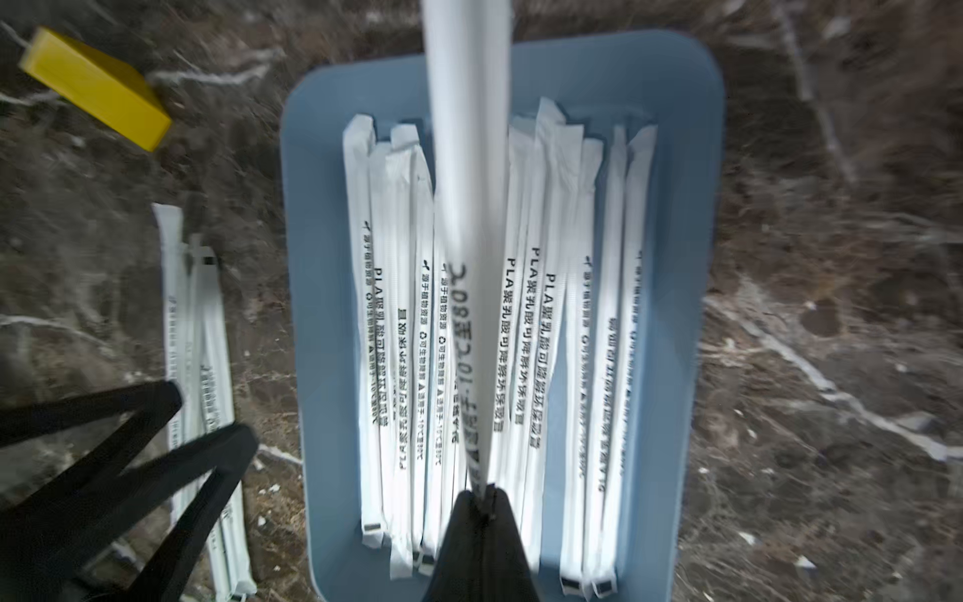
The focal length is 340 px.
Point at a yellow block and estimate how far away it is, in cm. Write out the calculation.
Pixel: (98, 82)
Edge pixels: (83, 109), (116, 59)
Span in pixels = √((116 − 83)² + (109 − 59)²) = 60 px
Physical span ≈ 3.5 cm
Depth = focal length × physical span / span in pixels = 340 × 3.5 / 60 = 19.8 cm
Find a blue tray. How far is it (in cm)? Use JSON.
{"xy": [637, 78], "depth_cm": 14.1}
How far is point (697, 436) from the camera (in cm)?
17.9
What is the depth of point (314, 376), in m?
0.180
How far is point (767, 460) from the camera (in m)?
0.173
